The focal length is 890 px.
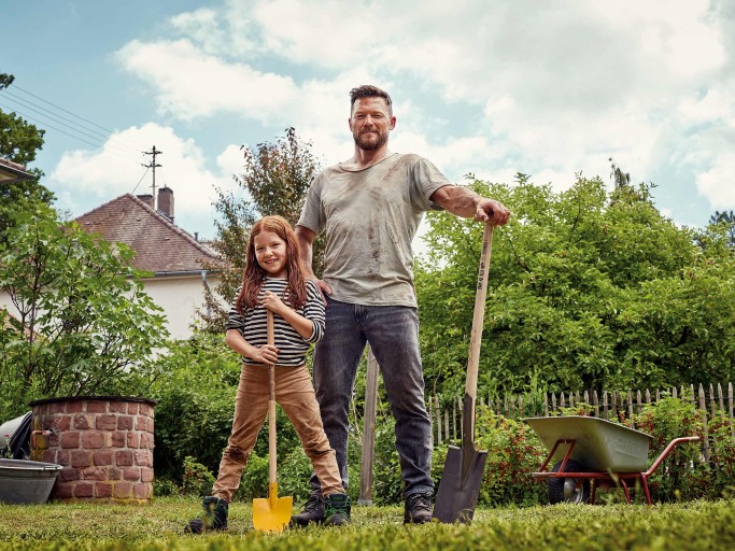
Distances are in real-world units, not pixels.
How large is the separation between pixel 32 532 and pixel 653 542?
3.03 metres

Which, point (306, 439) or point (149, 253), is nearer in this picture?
point (306, 439)

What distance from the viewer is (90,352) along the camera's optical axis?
25.2 ft

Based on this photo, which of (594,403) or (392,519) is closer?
(392,519)

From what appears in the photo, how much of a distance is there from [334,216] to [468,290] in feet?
22.7

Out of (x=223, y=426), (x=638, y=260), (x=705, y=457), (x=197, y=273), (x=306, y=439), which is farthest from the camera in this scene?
(x=197, y=273)

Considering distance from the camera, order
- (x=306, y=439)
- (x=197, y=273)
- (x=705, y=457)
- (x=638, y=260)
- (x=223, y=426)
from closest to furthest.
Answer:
(x=306, y=439), (x=705, y=457), (x=223, y=426), (x=638, y=260), (x=197, y=273)

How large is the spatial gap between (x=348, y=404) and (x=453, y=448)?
56 cm

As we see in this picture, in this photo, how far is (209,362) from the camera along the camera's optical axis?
10330 mm

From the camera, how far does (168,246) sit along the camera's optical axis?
25.8m

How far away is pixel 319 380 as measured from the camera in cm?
406

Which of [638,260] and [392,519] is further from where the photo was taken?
[638,260]

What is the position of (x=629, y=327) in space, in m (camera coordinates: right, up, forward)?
(2.98, -0.60, 10.14)

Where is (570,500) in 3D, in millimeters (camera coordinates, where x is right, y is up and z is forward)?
(1442, -1599, 6301)

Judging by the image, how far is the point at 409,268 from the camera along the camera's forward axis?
4.11m

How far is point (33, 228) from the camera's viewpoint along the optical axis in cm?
758

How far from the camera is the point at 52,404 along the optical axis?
278 inches

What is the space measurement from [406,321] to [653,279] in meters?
7.87

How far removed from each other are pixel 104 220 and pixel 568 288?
19.9m

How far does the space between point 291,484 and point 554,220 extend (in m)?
5.75

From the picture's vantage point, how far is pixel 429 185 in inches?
159

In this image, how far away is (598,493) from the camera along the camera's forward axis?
699 cm

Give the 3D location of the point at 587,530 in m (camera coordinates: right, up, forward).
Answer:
(0.54, -0.63, 2.19)
